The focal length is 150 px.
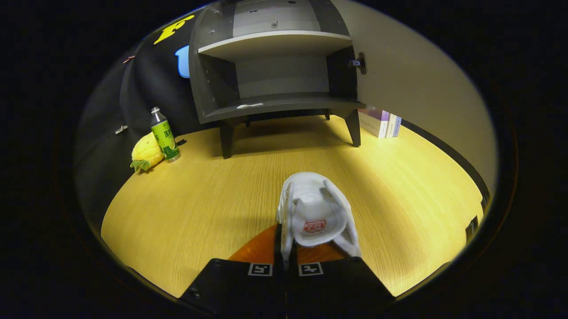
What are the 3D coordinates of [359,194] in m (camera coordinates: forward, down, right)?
(0.204, 0.053, 0.113)

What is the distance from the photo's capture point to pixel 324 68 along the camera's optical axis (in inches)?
16.22

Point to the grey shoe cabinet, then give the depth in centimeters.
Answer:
(275, 75), 43.8 centimeters

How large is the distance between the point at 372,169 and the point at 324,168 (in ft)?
0.328

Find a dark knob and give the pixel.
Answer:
[360,63]

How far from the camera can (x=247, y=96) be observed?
0.486 metres

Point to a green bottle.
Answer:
(163, 135)

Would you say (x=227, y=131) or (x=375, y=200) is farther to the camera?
(x=227, y=131)

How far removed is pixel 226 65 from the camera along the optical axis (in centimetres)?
33.1

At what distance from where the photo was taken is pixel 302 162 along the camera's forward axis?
0.296m

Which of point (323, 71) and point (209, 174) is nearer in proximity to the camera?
point (209, 174)

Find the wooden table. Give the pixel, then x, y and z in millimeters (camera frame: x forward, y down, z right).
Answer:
[199, 195], at (235, 65, -166)

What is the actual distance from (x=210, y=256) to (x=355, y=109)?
40.4 cm

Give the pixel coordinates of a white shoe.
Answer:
[315, 212]

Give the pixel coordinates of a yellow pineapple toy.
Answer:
(146, 153)

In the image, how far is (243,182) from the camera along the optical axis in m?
0.259

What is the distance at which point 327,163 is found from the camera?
28.5 centimetres

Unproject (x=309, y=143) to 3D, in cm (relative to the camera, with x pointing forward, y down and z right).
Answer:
(37.1, -6.6, 5.8)

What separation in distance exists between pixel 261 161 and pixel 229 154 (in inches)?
3.82

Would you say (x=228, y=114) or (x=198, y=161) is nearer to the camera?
(x=228, y=114)

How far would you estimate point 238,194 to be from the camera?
0.759 ft

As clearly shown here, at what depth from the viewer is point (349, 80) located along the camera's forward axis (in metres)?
0.278
